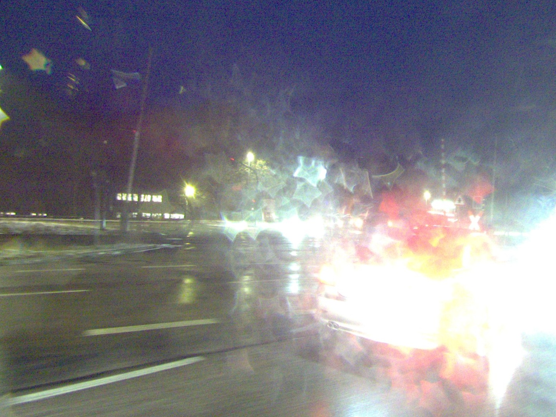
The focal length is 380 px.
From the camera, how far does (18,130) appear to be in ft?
156

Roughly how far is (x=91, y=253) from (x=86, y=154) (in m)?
43.8

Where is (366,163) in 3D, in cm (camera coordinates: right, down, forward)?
(1556, -750, 6611)

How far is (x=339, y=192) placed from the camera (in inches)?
2404

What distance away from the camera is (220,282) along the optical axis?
8877 millimetres

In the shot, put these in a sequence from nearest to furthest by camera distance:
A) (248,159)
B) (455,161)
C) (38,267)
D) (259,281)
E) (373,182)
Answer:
(259,281), (38,267), (455,161), (248,159), (373,182)

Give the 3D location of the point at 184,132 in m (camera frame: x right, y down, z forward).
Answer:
(-11.65, -9.10, 49.42)

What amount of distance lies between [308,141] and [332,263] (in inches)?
2318

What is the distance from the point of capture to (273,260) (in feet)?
43.2

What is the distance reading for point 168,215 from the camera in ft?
160

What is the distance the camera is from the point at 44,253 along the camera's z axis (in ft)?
41.1

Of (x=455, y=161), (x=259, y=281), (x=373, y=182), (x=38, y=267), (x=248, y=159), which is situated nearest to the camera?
(x=259, y=281)

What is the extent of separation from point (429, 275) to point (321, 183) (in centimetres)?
5976

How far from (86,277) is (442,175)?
17.6 metres

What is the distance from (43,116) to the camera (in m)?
42.0

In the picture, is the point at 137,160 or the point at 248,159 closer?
the point at 137,160

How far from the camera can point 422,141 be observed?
2040cm

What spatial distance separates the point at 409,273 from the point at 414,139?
1876 centimetres

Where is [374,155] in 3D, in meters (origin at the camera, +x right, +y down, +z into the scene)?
(17.32, -9.15, 67.60)

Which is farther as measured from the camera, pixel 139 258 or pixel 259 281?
pixel 139 258

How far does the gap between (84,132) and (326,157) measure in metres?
33.8

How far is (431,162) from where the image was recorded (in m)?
20.4
